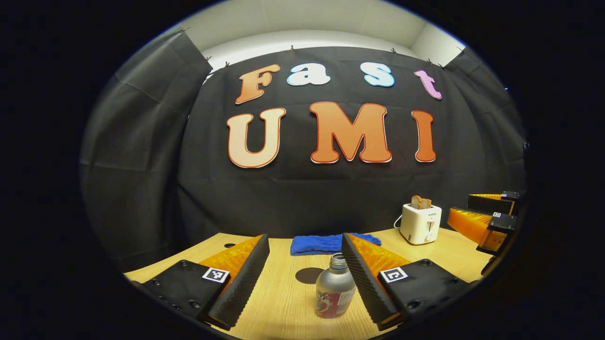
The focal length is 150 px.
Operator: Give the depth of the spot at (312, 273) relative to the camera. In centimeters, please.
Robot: roughly 35.5 centimeters
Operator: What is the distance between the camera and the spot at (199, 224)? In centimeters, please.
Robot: roughly 65.7 centimeters
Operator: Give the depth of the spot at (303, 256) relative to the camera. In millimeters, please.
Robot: roughly 470 millimeters
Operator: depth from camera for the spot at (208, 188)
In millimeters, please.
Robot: roughly 657 millimeters
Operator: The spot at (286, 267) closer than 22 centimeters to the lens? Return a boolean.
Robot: false
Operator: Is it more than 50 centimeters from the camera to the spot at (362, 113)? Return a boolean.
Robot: true
